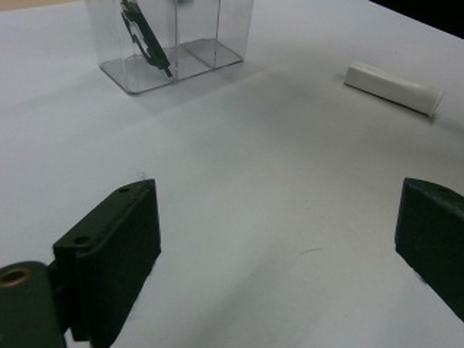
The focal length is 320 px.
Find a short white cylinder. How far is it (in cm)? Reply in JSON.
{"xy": [392, 86], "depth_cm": 29.6}
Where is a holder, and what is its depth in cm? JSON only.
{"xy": [164, 51], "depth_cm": 24.5}
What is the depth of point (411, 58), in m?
0.394
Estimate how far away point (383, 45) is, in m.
0.410
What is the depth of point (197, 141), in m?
0.227
